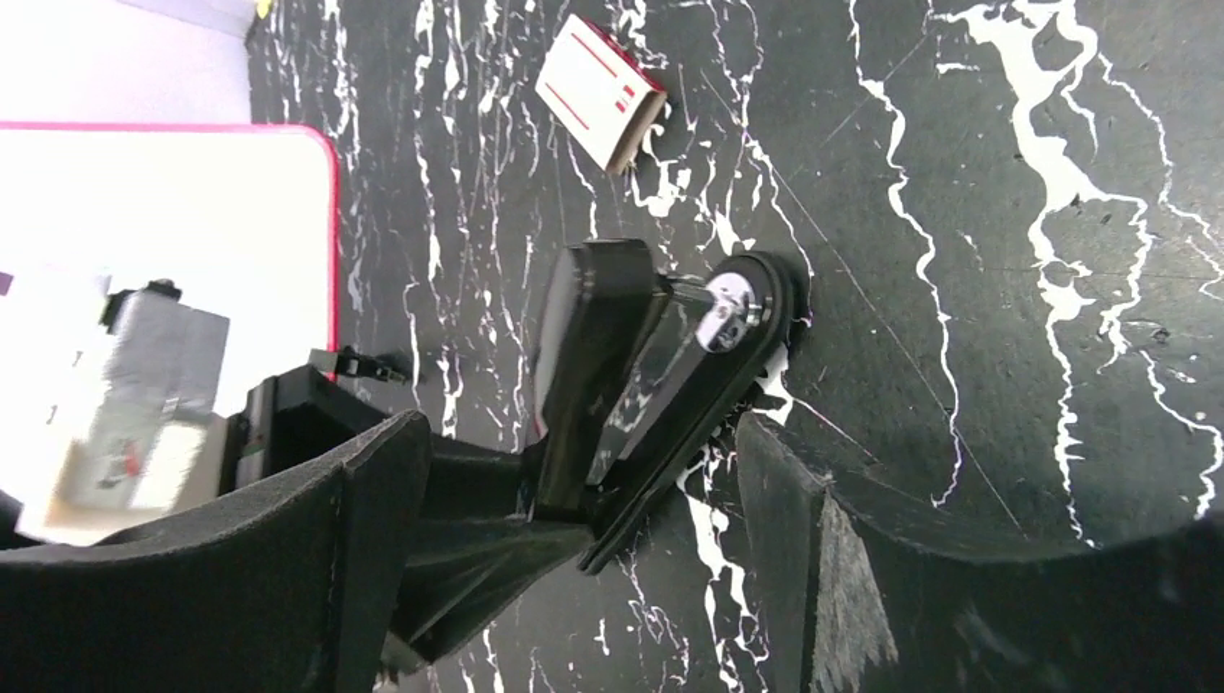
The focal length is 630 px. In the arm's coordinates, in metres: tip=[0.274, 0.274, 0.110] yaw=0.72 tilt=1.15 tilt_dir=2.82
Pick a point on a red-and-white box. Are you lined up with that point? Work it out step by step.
Red-and-white box: at (596, 90)
Going straight down, the gripper lands at: (796, 409)
Error right in the image: about -0.083 m
Error up in the image: about 0.136 m
Image right, in the arm's axes = (cos(yaw), sin(yaw)) = (cos(0.72), sin(0.72)) = (0.752, 0.659)
Image up, in the arm's axes = (-sin(yaw), cos(yaw)) = (-0.659, 0.752)
Move = error right * image right + error up * image up = -0.083 * (0.752, 0.659) + 0.136 * (-0.659, 0.752) = (-0.152, 0.048) m
Goal = tip + move = (0.274, 0.274) + (-0.152, 0.048) = (0.122, 0.322) m
Distance to move = sqrt((-0.152)^2 + 0.048^2) = 0.159 m
Lined up (within 0.02 m)? 0.159 >= 0.02, so no
